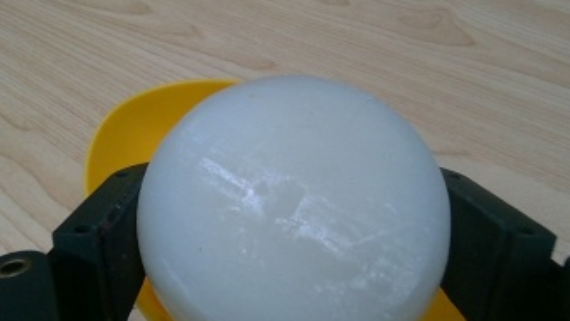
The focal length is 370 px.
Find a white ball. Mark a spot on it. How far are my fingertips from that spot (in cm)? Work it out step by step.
Where the fingertips would meet: pixel (281, 195), depth ≈ 11.2 cm
White ball: pixel (294, 221), depth ≈ 6.8 cm
Ahead = object depth − fingertip depth = 6.8 − 11.2 = -4.4 cm
Right of the fingertips ≈ -0.1 cm
Down from the fingertips ≈ 0.2 cm
Straight-line distance = √(ahead² + right² + down²) = √((-4.4)² + (-0.1)² + 0.2²) = 4.4 cm
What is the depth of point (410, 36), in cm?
19.0
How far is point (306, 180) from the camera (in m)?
0.070
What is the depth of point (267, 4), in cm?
20.8
